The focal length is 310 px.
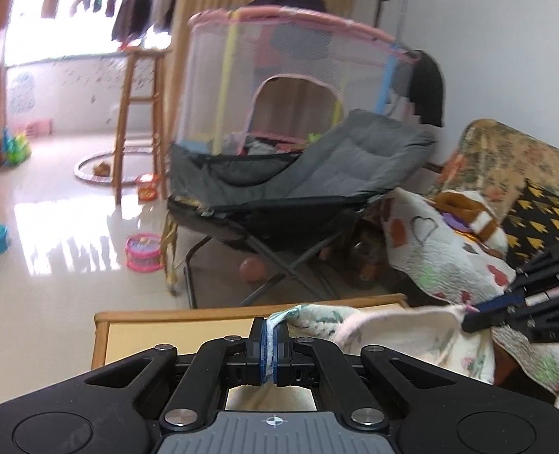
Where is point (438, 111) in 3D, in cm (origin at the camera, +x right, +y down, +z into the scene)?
(82.6, -61.7, 143.4)

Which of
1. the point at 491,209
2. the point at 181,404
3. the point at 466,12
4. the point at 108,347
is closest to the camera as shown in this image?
the point at 181,404

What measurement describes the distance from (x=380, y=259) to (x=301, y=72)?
0.876m

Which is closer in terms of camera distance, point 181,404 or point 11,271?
point 181,404

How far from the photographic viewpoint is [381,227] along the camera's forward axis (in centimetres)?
133.4

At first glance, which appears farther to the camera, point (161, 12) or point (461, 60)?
point (161, 12)

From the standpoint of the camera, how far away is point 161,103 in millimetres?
1674

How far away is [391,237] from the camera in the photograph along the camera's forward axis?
1.252m

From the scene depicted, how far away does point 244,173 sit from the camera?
119.8 centimetres

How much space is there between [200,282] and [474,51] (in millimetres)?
1971

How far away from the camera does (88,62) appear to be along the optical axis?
3.021 meters

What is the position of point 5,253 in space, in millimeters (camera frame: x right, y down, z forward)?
(-1305, 93, 1087)

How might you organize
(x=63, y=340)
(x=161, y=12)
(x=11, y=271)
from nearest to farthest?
(x=63, y=340), (x=11, y=271), (x=161, y=12)

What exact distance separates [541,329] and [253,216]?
0.664 meters

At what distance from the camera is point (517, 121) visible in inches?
48.40

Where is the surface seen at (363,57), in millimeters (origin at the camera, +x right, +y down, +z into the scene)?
(364, -741, 1207)

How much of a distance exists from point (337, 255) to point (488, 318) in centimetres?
127.6

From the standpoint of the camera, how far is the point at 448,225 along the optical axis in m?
1.124

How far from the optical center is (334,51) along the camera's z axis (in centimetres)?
118.7

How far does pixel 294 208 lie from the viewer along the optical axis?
2.629 feet

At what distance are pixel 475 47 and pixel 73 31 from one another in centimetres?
399.4

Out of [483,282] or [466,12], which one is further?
[466,12]

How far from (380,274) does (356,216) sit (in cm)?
72.1
